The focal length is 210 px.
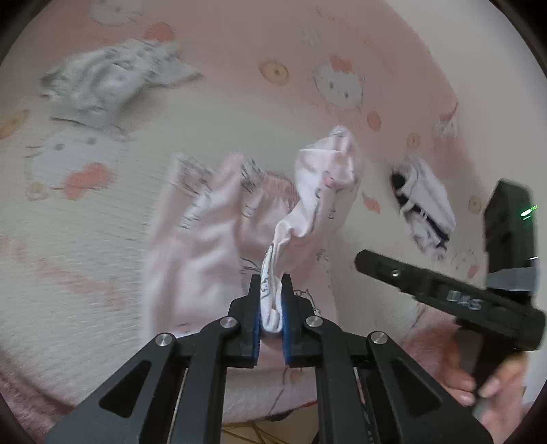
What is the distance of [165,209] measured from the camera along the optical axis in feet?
0.57

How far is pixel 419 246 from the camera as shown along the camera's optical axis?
42.8 centimetres

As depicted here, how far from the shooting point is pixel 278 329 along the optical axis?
0.09 meters

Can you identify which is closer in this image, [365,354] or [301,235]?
[365,354]

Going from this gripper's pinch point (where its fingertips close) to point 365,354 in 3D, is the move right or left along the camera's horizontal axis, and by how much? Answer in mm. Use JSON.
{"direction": "right", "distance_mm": 34}

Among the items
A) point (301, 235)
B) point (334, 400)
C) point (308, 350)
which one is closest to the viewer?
point (334, 400)

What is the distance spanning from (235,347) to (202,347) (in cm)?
1.3

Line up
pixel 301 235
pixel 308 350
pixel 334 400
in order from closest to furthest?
pixel 334 400 < pixel 308 350 < pixel 301 235

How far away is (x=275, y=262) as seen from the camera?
0.397 feet

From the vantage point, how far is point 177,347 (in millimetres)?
65

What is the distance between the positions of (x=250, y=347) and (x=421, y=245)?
20.65 inches

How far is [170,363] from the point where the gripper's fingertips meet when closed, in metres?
0.08

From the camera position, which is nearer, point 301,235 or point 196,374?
point 196,374

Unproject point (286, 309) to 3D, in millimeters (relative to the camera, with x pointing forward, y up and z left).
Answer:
(88, -37, -7)

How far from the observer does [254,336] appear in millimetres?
74

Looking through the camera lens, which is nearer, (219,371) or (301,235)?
(219,371)

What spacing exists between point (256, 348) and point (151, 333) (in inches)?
4.43

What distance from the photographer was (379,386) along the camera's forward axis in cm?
4.6

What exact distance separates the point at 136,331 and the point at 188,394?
0.421 feet

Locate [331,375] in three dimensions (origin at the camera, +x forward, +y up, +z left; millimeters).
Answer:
(50, -45, -18)

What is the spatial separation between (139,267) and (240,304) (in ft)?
0.37

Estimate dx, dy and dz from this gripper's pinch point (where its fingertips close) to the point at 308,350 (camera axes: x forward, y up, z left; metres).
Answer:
(-0.065, -0.010, -0.014)

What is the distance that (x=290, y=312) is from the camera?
0.09 meters

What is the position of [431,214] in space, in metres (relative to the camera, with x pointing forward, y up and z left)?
(0.403, 0.030, -0.390)

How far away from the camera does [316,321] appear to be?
0.08m

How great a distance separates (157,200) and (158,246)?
4.8 centimetres
